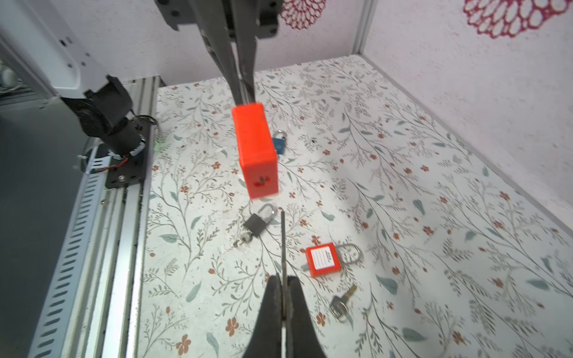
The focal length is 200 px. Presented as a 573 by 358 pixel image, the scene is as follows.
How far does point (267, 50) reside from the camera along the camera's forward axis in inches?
27.96

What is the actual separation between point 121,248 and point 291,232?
28.6 cm

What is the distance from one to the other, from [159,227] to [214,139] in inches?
8.59

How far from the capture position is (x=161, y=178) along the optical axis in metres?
0.418

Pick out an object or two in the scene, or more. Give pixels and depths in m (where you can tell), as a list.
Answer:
- small metal key (283, 242)
- cross-shaped keyway (262, 181): 0.118 m

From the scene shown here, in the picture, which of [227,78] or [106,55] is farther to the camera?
[106,55]

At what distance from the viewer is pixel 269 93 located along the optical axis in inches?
23.65

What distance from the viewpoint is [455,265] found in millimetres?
321

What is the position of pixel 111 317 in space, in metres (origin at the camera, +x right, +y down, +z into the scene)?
(-0.242, 0.188, 0.279)

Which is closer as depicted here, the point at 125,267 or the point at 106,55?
the point at 125,267

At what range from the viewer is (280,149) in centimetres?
45.1

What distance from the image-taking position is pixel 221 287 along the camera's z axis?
302 mm

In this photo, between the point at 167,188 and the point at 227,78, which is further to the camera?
the point at 167,188

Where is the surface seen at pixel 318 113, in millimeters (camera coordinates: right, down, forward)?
(93, -152, 546)

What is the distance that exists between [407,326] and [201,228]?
0.343 meters

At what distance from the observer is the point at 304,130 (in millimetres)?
507

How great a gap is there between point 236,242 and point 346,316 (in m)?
0.196

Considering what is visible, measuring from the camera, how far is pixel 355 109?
55.9 cm
